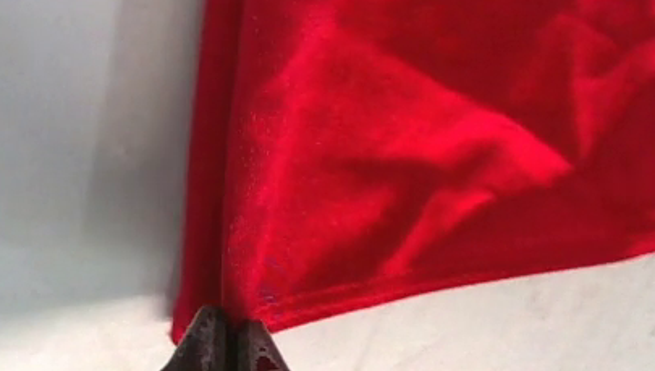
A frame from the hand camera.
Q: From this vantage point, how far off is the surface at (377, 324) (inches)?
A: Roughly 8.1in
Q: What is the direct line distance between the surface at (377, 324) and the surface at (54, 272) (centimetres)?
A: Roughly 10.5cm
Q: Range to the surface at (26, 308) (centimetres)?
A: Roughly 13.2cm
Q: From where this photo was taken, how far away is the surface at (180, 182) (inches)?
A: Roughly 5.6in
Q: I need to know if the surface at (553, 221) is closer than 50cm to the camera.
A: Yes
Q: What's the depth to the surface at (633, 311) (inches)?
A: Roughly 12.4in
